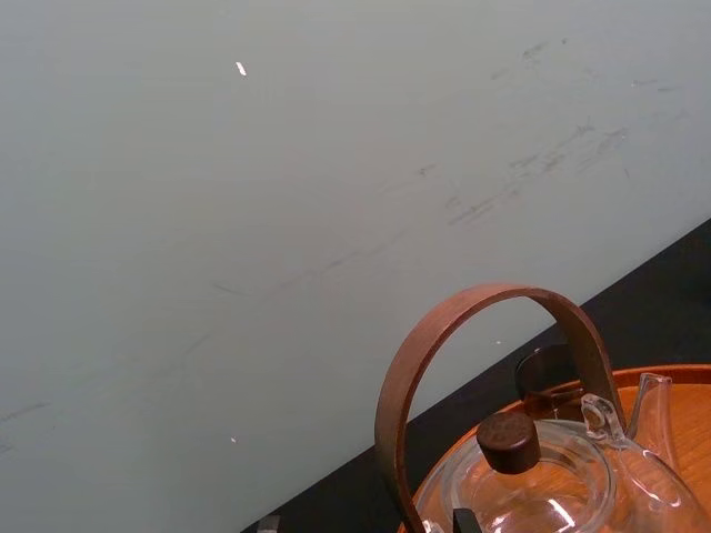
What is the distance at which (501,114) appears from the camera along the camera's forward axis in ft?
1.372

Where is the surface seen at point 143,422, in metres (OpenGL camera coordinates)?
(-0.177, -0.128, -0.359)

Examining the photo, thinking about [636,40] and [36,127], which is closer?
[36,127]

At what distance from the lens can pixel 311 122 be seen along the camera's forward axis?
362 millimetres

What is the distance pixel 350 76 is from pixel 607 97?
0.280 meters

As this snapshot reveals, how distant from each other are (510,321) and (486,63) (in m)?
0.251

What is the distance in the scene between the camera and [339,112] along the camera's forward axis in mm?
368

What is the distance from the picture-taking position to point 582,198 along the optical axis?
465 millimetres

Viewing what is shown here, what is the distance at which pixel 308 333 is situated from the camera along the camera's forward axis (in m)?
0.390

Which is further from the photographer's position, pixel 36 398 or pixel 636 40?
pixel 636 40

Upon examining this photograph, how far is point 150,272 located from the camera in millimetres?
344

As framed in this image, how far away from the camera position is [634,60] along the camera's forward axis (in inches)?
17.99

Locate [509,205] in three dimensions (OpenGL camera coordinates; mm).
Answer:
(149, 60, -437)

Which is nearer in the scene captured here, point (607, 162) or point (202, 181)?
point (202, 181)

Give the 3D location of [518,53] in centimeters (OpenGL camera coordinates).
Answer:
(15.0, 20.1, -41.2)

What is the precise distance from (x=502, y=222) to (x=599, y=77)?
183 mm

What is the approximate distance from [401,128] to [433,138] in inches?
1.30

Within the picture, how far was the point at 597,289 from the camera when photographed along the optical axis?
1.598 feet

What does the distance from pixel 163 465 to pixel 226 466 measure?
51 mm

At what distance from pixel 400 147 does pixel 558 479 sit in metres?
0.291

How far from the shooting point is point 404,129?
1.275 ft
